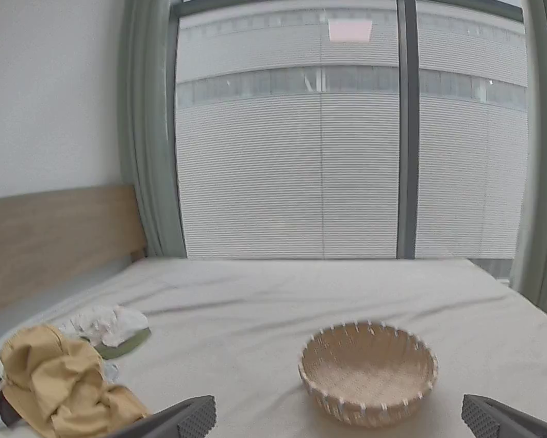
depth of the surface at (486,259) ~1.243 meters
Which one is closer up, the surface at (226,159) or the surface at (503,387)? The surface at (503,387)
Range to the surface at (349,367)? ~0.519 meters
Distance, the surface at (349,367) to the surface at (536,385)? ~0.436 meters
From where this photo was taken, how far away is the surface at (292,420)? ~0.400 meters
Between the surface at (292,420) and the surface at (226,159), what's the distance? ~1.475 meters
Camera distance of the surface at (536,385)? ~0.314 meters
